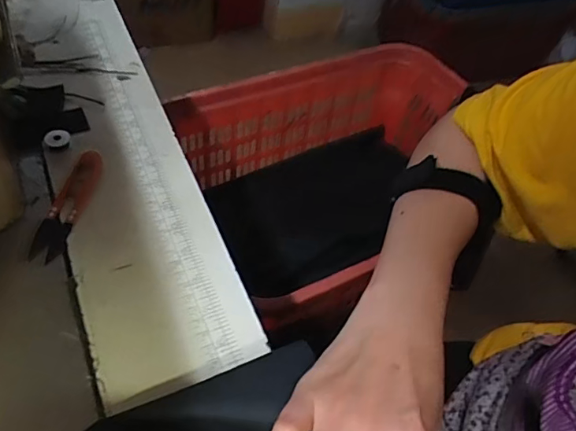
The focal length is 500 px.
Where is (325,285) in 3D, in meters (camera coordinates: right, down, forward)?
(0.046, 0.089, 0.634)

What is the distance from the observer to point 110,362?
12.04 inches

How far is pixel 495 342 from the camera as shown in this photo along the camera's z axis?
510 millimetres

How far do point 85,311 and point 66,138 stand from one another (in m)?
0.16

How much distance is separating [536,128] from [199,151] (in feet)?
2.14

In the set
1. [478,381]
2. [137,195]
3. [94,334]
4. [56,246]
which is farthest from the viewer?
[478,381]

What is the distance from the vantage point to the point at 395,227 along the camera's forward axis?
0.35 metres

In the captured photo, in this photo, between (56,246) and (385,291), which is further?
(56,246)

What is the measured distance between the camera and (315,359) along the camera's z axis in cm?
30.0

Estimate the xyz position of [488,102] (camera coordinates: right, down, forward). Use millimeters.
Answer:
(143, -81, 365)

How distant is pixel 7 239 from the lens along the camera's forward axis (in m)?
0.35

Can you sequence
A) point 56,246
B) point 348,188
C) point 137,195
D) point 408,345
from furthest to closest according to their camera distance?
point 348,188 → point 137,195 → point 56,246 → point 408,345

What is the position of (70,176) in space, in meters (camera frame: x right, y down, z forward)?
(-0.175, -0.032, 0.391)

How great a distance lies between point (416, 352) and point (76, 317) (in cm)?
21.6

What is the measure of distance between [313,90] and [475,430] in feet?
2.07

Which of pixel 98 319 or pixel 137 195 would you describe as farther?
pixel 137 195

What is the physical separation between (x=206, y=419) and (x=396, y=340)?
11.5cm

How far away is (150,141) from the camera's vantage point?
43.1 cm

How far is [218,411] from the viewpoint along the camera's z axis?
0.917ft

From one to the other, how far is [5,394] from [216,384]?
0.12 meters

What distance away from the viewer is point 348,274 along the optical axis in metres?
0.65

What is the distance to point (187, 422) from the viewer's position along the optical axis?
0.896 feet

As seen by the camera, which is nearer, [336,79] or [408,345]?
[408,345]
